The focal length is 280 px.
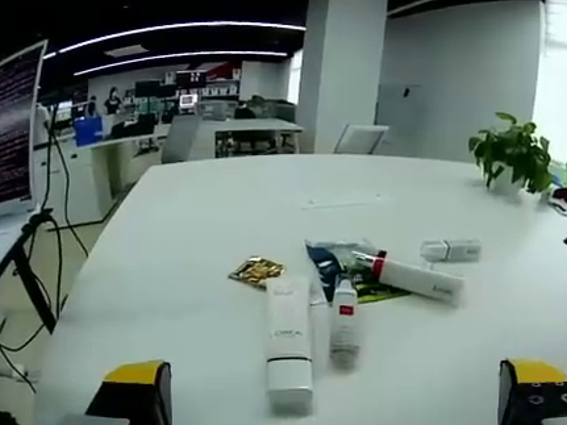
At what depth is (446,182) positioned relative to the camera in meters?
0.920

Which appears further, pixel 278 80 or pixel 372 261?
pixel 278 80

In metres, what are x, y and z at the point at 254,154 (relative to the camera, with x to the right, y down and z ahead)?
(-0.421, -0.811, 3.857)

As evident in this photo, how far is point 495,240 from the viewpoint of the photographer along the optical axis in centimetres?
49.1

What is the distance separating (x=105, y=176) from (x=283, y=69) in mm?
5448

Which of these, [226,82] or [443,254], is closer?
[443,254]

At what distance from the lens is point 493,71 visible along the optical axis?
1940 mm

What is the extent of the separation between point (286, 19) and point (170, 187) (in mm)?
4924

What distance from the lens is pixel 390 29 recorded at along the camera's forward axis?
3.352 meters

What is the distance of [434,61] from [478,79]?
2.366ft

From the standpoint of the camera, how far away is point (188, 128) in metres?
2.028

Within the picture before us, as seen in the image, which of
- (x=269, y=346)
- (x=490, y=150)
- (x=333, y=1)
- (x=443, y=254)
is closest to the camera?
(x=269, y=346)

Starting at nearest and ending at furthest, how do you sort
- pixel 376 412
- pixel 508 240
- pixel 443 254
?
1. pixel 376 412
2. pixel 443 254
3. pixel 508 240

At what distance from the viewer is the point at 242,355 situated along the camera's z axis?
25.9 centimetres

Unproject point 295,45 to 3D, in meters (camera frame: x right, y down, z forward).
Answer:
(0.100, -4.036, 5.865)

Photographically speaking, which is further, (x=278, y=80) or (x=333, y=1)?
(x=278, y=80)

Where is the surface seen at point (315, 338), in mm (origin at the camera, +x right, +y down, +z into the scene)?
(31, 138, 281)

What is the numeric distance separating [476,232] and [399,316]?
38.3 cm

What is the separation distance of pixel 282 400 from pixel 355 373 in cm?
7.9

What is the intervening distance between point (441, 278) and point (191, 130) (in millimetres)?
2058

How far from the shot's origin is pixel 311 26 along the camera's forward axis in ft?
9.141

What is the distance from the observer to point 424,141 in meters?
3.021

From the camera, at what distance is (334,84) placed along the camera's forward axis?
276.1cm
